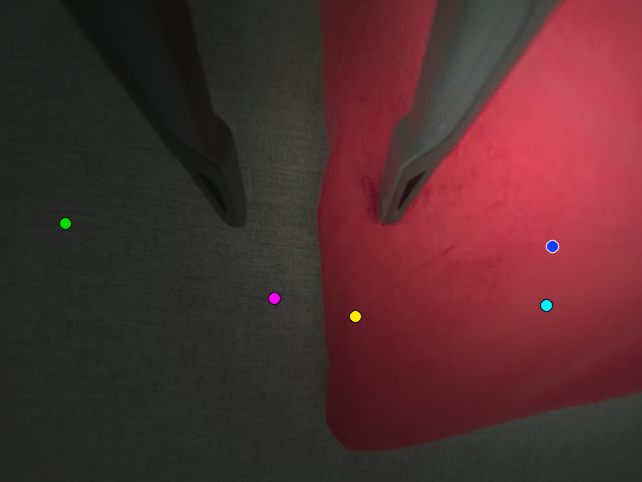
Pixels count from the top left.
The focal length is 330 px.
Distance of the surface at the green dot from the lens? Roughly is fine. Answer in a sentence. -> From the viewpoint of this photo, the surface at the green dot is 11 centimeters away.
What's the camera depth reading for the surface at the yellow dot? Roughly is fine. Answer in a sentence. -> The surface at the yellow dot is at a depth of 11 centimeters.
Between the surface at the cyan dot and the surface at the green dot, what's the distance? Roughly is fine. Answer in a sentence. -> The estimated distance from the surface at the green dot to the surface at the cyan dot is 17 centimeters.
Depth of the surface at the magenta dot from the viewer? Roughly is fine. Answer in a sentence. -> The surface at the magenta dot sits 13 centimeters from the camera.
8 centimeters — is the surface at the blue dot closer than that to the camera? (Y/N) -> N
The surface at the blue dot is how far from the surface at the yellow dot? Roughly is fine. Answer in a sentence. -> The estimated distance from the surface at the blue dot to the surface at the yellow dot is 7 centimeters.
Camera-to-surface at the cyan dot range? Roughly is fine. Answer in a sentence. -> The camera sees the surface at the cyan dot at a depth of 11 centimeters.
